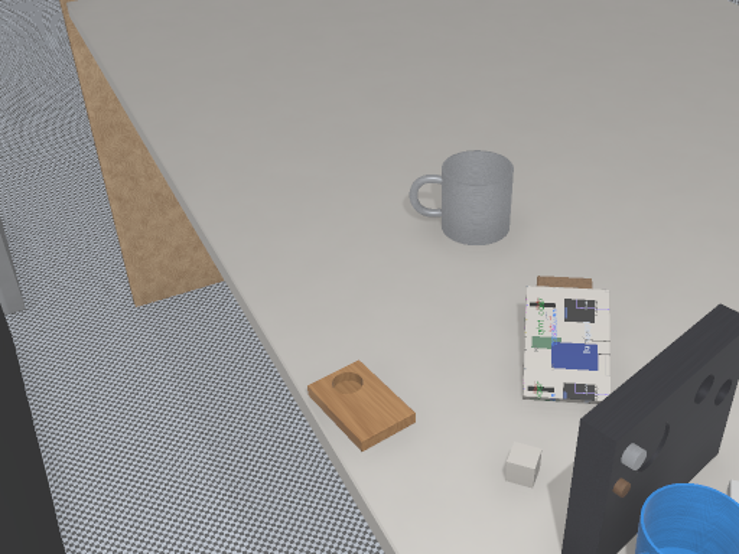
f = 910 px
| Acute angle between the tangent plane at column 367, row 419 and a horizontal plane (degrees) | 0° |
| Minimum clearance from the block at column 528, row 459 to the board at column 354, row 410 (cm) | 9.7 centimeters |
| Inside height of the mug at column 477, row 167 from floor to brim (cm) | 7.5 centimeters |
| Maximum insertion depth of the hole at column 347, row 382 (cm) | 1.1 centimeters |
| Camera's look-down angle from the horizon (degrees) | 37° |
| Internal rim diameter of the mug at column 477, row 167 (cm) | 7.8 centimeters |
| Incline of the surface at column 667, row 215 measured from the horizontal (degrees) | 0° |
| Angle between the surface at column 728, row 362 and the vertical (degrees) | 0° |
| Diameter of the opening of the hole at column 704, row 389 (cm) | 2.7 centimeters |
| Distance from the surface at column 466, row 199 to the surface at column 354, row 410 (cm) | 31.3 centimeters |
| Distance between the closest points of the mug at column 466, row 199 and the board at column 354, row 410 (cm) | 24.4 centimeters |
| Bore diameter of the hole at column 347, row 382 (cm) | 3.0 centimeters |
